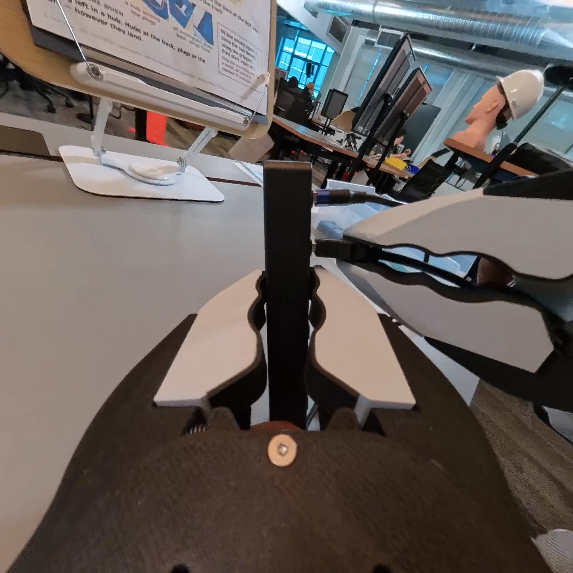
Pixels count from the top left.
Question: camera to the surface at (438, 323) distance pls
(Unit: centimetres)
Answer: 10.8 centimetres

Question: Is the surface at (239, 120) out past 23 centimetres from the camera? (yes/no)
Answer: yes

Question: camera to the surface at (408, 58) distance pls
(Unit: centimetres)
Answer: 97.0 centimetres

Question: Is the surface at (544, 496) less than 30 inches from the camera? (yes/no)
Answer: no

